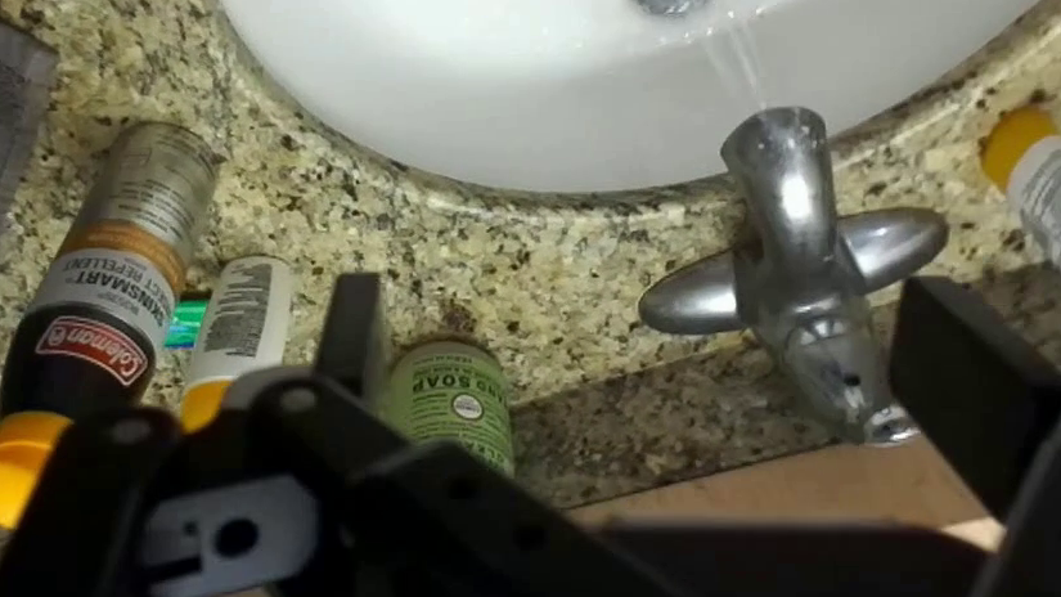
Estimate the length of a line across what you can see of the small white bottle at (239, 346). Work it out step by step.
Real size ≈ 4.4 cm
Endpoints: (198, 333), (282, 360)
Size in the image = √((282 − 198)² + (360 − 333)²) = 88 px
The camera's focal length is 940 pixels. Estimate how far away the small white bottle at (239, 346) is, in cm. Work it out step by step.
Depth = focal length × real size ÷ size in the image = 940 × 4.4 ÷ 88 = 47.0 cm
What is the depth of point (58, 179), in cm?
46.4
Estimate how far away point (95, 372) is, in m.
0.331
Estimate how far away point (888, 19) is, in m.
0.439
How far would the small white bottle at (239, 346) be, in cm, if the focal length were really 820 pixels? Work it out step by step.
Depth = focal length × real size ÷ size in the image = 820 × 4.4 ÷ 88 = 41.0 cm
